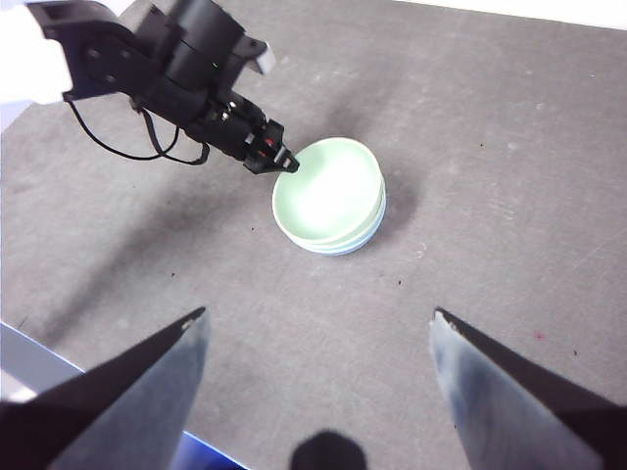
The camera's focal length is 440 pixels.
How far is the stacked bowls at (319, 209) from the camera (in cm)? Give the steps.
Physical size ≈ 13.9 cm
Endpoints: (290, 239), (374, 155)
Size in the image = √((374 − 290)² + (239 − 155)²) = 119 px
Distance = focal length × physical size / size in the image = 440 × 13.9 / 119 = 51.4 cm
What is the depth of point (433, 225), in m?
0.555
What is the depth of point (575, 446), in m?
0.071
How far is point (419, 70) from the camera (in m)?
0.701
